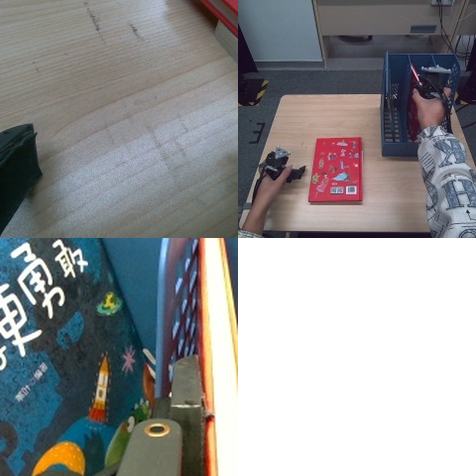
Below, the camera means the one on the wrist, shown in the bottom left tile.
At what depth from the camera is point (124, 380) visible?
0.23m

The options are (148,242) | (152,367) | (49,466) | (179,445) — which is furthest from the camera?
(152,367)

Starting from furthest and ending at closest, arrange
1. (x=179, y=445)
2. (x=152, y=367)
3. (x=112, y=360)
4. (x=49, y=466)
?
1. (x=152, y=367)
2. (x=112, y=360)
3. (x=49, y=466)
4. (x=179, y=445)

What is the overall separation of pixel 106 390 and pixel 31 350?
0.222 feet

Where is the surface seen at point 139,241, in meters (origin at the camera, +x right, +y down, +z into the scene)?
(0.013, -0.070, 0.188)

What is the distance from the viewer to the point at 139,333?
242 millimetres

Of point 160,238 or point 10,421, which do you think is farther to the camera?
point 160,238

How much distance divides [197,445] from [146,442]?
1.6 cm

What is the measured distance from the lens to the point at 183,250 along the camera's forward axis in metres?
0.12

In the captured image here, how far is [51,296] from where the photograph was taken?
16.1 cm

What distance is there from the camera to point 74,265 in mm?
175

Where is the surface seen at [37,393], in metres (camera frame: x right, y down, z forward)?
(-0.037, 0.017, 0.156)

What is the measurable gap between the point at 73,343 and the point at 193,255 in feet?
0.26

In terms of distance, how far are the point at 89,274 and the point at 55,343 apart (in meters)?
0.05

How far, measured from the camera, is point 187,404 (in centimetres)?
7.3

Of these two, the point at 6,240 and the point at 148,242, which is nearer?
the point at 6,240

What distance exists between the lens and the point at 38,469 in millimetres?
159

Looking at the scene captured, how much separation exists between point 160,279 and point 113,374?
12.1 cm

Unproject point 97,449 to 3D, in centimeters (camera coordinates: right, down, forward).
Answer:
(-1.3, 5.8, 20.1)

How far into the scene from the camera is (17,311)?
5.68 inches

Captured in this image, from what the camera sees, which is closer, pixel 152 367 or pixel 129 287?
pixel 129 287

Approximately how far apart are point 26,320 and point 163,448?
0.10 m

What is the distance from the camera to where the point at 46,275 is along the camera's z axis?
15.7cm
